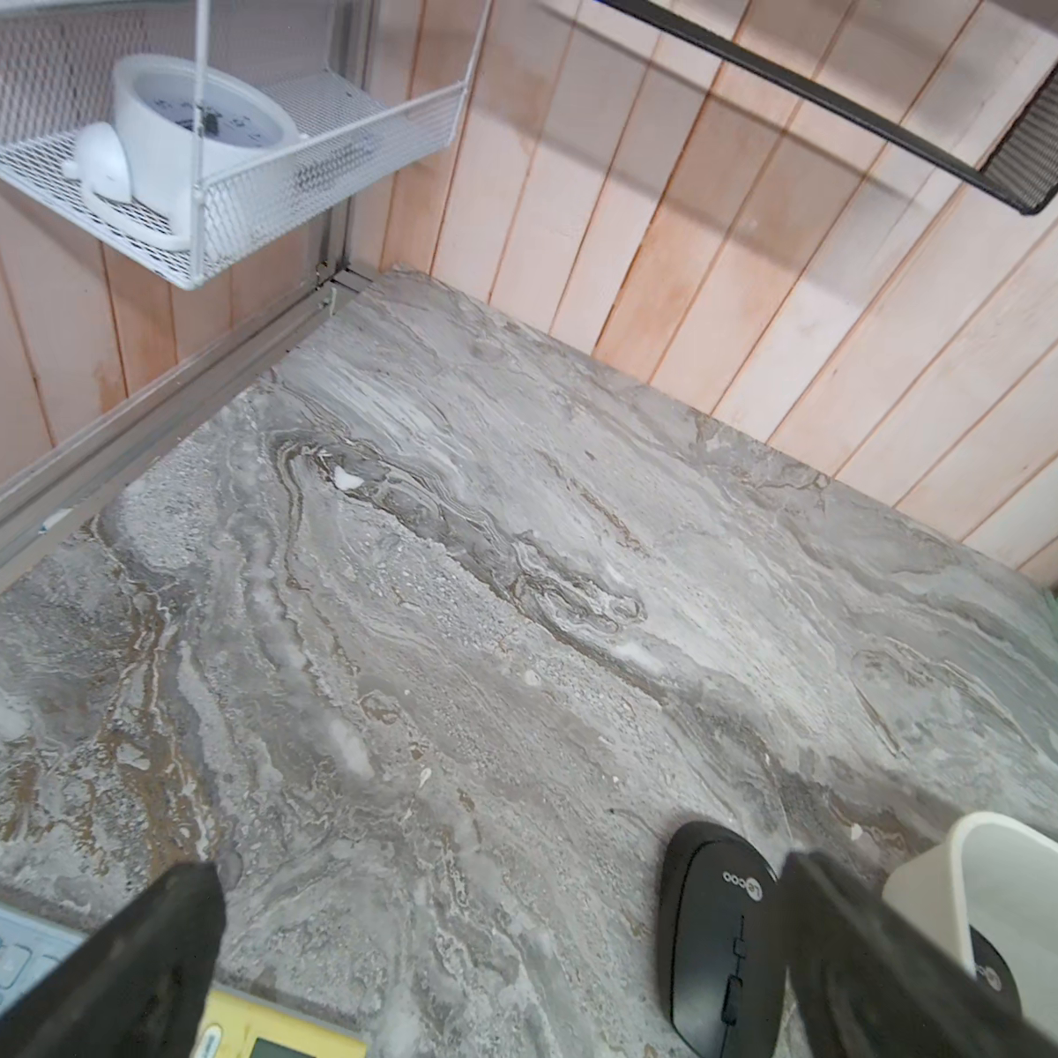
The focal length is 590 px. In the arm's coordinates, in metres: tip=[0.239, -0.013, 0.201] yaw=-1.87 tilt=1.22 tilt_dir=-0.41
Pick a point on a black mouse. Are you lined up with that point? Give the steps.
Black mouse: at (717, 935)
Going straight down, the gripper lands at: (353, 1018)
Error right in the picture ≈ 0.154 m
Error up in the picture ≈ 0.031 m
Picture right, in the arm's axes = (cos(yaw), sin(yaw)) = (cos(-1.87), sin(-1.87)) = (-0.295, -0.956)
Picture up, in the arm's axes = (-sin(yaw), cos(yaw)) = (0.956, -0.295)
Move = error right × picture right + error up × picture up = 0.154 × (-0.295, -0.956) + 0.031 × (0.956, -0.295) = (-0.016, -0.156) m
Target = tip + move = (0.239, -0.013) + (-0.016, -0.156) = (0.223, -0.169) m
Distance to move = √((-0.016)² + (-0.156)²) = 0.157 m
Lined up (within 0.02 m)? 0.157 ≥ 0.02, so no
